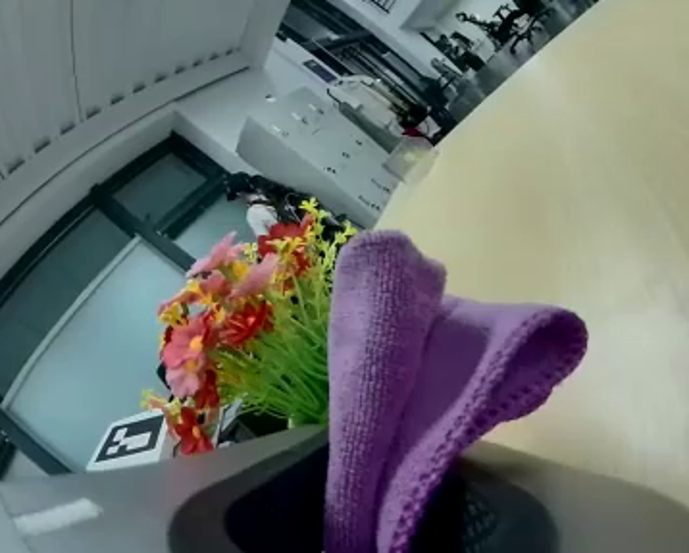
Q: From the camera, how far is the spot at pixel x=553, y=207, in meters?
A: Roughly 0.239 meters.
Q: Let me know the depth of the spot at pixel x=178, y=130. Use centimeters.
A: Roughly 255.8 centimeters.
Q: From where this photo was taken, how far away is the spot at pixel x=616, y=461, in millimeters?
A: Roughly 85 millimeters.
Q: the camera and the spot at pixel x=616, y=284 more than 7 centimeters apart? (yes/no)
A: Yes.
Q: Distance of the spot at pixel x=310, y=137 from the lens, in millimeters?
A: Roughly 2361 millimeters.
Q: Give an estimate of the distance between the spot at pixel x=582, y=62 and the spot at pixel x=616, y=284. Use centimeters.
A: Roughly 47.7 centimeters.
